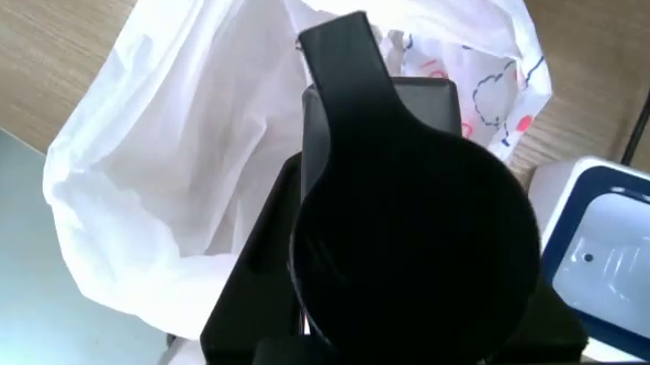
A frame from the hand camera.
**Question:** Give the depth of the scanner at x=627, y=259 relative to the camera. (in centimetres)
**Answer:** 18.3 cm.

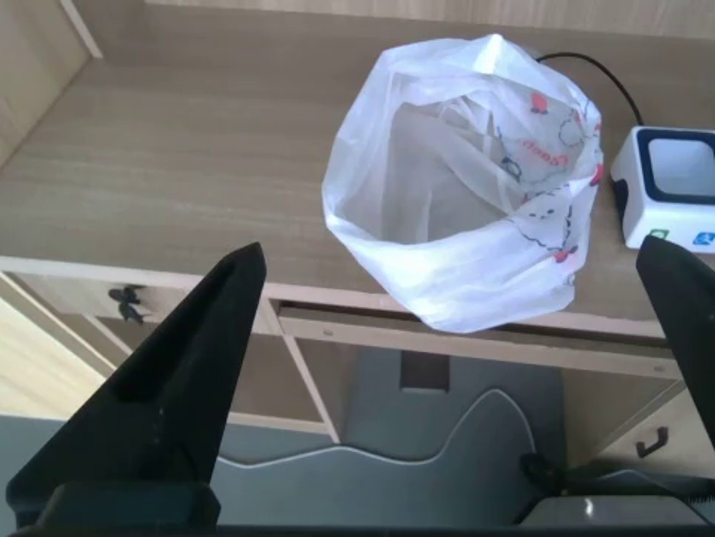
**Question:** Give the depth of the white barcode scanner at x=679, y=185 relative to the camera. (in centimetres)
**Answer:** 44.2 cm.

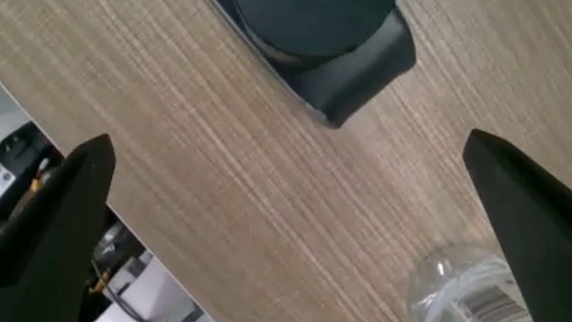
**Question:** Give the depth of the point at x=561, y=88 relative to the camera. (in centimetres)
**Answer:** 22.4 cm.

